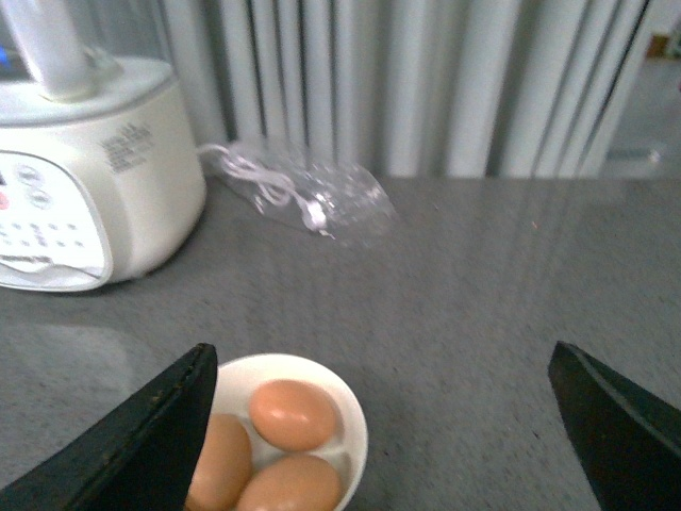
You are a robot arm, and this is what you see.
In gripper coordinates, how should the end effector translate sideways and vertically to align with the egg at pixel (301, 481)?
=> Left 2.9 centimeters / down 14.1 centimeters.
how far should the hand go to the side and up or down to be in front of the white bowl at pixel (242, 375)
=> Left 7.4 centimeters / down 13.5 centimeters.
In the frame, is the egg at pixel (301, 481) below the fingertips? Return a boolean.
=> True.
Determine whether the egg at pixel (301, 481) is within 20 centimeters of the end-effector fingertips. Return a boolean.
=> True
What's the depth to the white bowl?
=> 27.8 centimeters.
